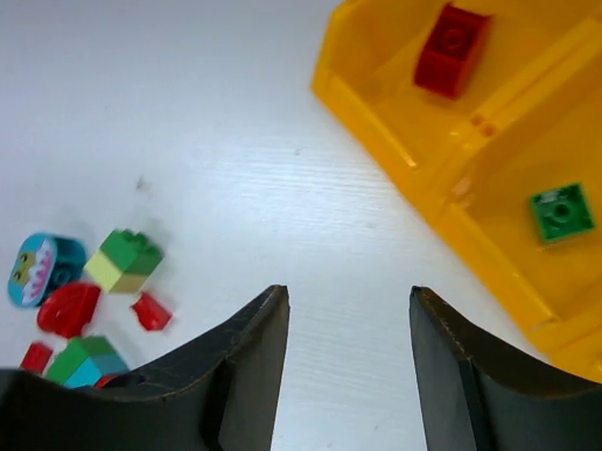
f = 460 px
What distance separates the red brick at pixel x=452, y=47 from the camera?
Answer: 29.8cm
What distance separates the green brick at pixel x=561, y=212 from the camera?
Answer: 28.9cm
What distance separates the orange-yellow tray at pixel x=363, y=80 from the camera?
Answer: 34.7cm
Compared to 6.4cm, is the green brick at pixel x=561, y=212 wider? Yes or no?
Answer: no
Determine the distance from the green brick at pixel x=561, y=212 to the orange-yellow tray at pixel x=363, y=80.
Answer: 17.0cm
